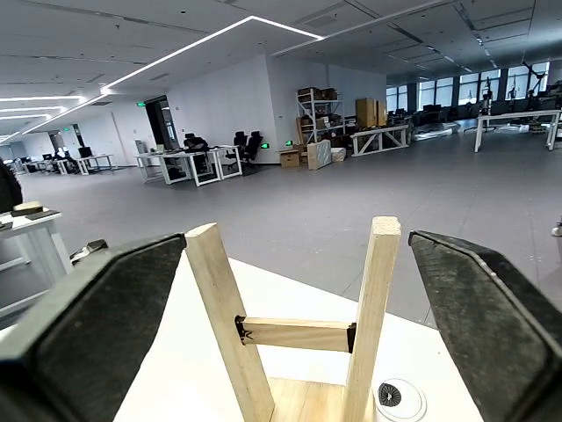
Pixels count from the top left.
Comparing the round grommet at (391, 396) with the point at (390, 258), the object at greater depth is the round grommet at (391, 396).
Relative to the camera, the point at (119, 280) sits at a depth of 0.064 m.
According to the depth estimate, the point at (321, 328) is 0.171 m from the camera.
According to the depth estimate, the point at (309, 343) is 0.177 m from the camera.
